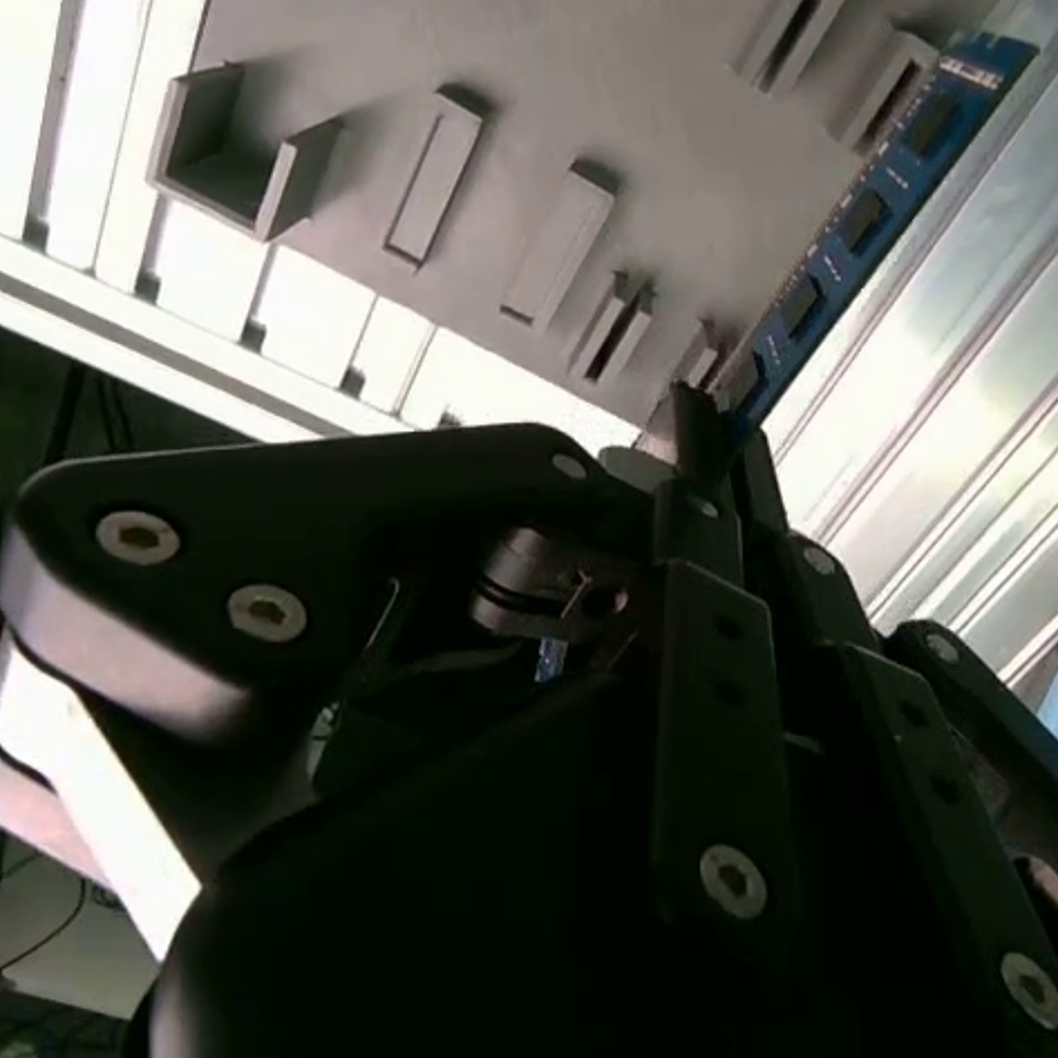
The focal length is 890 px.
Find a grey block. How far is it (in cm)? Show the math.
Location: (455, 128)
Edges: (408, 260), (461, 103)
Span in pixels = √((461 − 408)² + (260 − 103)²) = 166 px
Real span ≈ 5.4 cm
Distance = focal length × real span ÷ span in pixels = 890 × 5.4 ÷ 166 = 29.0 cm
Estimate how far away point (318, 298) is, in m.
0.324
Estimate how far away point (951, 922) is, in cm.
7.1
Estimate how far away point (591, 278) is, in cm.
31.1
